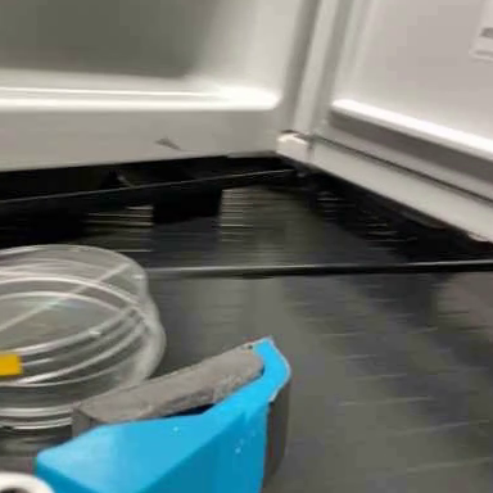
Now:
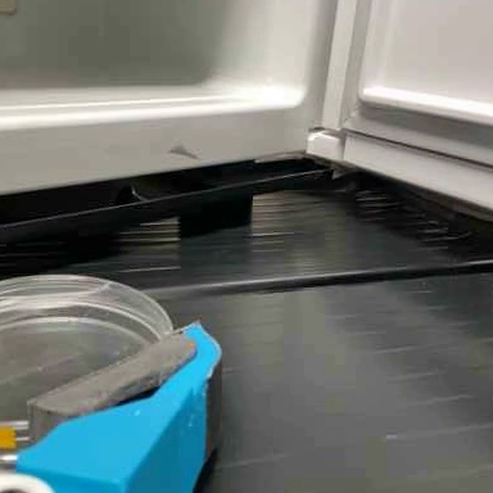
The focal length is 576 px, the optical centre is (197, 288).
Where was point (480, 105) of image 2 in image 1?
[434, 127]
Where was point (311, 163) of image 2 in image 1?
[278, 162]
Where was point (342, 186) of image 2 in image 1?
[304, 185]
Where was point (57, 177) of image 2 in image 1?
[52, 159]
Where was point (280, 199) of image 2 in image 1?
[246, 193]
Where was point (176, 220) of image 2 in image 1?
[151, 206]
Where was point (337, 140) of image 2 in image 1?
[305, 144]
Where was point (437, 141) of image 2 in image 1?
[394, 155]
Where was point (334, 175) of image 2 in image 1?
[298, 174]
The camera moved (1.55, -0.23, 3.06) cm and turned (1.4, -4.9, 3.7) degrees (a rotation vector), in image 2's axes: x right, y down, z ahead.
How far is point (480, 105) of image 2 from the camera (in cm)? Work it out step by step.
Same point in image 1: (434, 127)
Lens distortion: small
Corrected for the turn = (434, 127) rotated by (-1.4, 4.9, -3.7) degrees = (481, 119)
Shift in y = 119 - 105 = 14 px
Pixels from centre = 119 - 288 = -169 px
Depth = (focal length * move down - pixels from centre * move ahead) / shift = (576 * (-0.23) - (-169) * 3.06) / 14 = (-132.48 - (-517.14)) / 14 = 384.66 / 14 = 27.5 cm
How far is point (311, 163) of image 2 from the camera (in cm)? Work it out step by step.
Same point in image 1: (278, 162)
Lens distortion: small
Corrected for the turn = (278, 162) rotated by (-1.4, 4.9, -3.7) degrees = (320, 168)
Shift in x = 320 - 311 = 9 px, too small to triangulate
Depth ~ 42.0 cm
